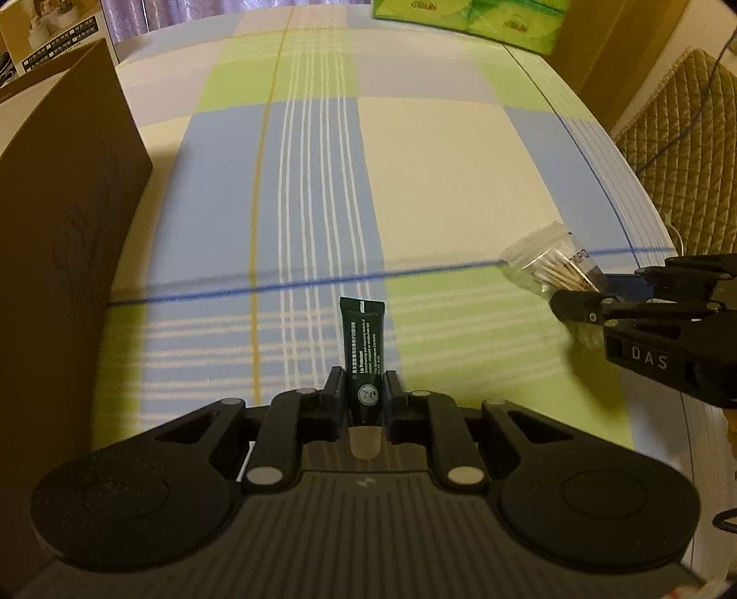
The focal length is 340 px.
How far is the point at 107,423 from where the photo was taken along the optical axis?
131mm

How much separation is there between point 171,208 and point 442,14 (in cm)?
38.8

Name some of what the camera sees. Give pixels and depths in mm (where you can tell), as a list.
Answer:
- brown cardboard box [68, 220]
- dark green tube [362, 350]: 129 mm
- table [438, 161]: 223 mm

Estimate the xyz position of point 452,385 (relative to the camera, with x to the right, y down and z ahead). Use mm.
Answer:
(41, 43, 160)

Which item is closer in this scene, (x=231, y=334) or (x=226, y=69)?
(x=231, y=334)

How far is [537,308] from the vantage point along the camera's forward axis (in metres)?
0.183

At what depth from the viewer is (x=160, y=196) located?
188 millimetres

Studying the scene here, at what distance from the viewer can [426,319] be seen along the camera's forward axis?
0.569 feet

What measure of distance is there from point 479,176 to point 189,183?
0.641 feet

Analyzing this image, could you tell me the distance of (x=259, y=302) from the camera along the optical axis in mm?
167

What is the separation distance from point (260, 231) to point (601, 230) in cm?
24.4

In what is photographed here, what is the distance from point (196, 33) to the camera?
0.291 meters

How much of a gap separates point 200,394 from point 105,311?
0.081 meters

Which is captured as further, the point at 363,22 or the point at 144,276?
the point at 363,22

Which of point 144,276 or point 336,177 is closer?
point 144,276

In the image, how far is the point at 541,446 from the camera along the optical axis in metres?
0.064

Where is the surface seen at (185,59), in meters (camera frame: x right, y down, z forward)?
(-0.191, -0.250, 0.261)

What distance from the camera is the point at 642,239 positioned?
8.85 inches
